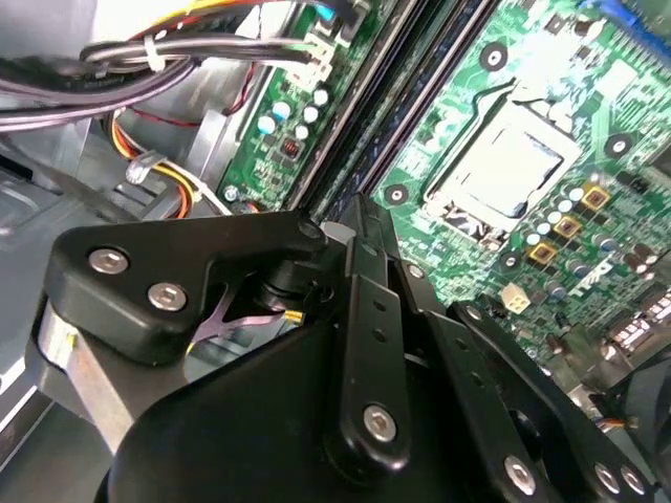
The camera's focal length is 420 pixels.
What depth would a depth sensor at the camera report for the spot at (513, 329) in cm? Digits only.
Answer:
25.2
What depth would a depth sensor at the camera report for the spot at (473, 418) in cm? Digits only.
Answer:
7.4
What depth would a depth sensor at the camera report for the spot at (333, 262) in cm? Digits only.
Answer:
12.1
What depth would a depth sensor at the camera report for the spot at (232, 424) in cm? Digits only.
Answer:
6.1
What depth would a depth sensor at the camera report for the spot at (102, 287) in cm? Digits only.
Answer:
6.9
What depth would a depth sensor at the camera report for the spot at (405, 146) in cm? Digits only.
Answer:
20.0
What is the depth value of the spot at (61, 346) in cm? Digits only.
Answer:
7.5
